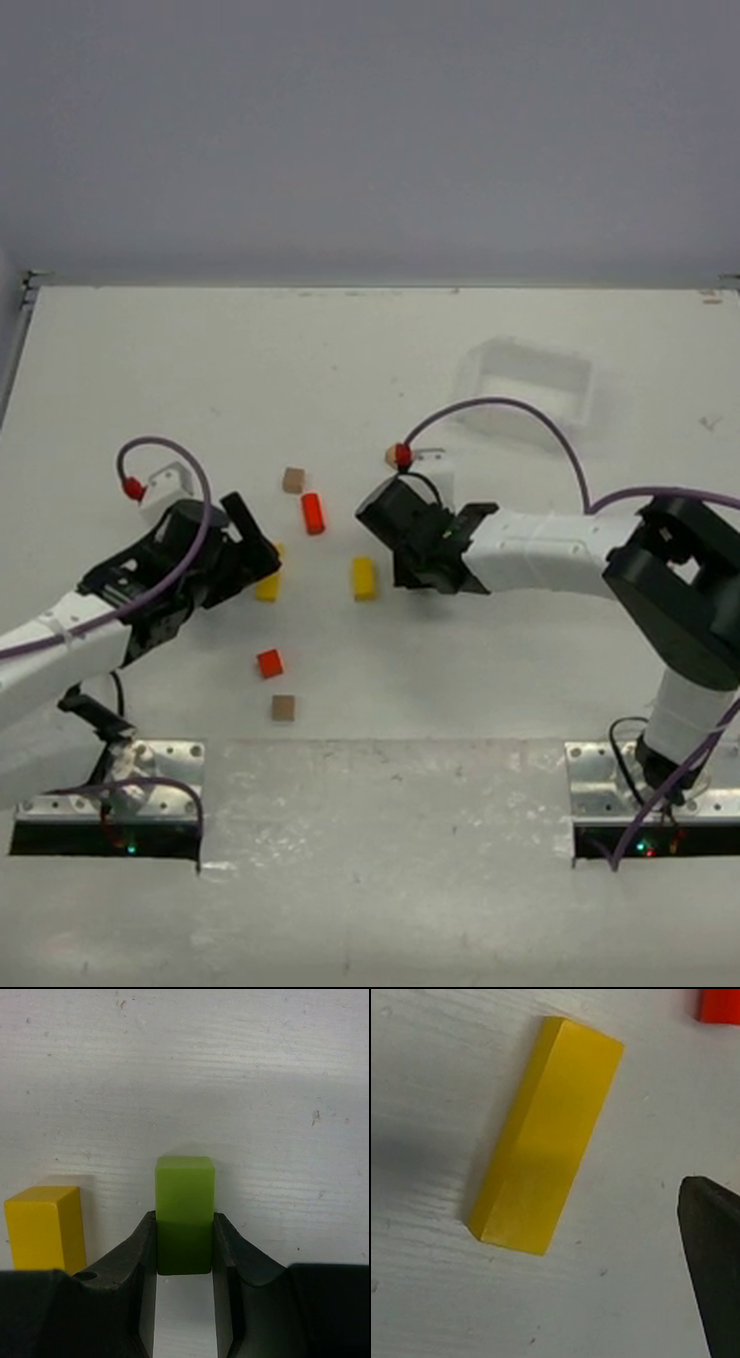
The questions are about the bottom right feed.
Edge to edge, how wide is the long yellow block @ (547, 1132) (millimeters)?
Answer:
28 mm.
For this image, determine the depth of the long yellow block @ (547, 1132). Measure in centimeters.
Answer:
18.6 cm.
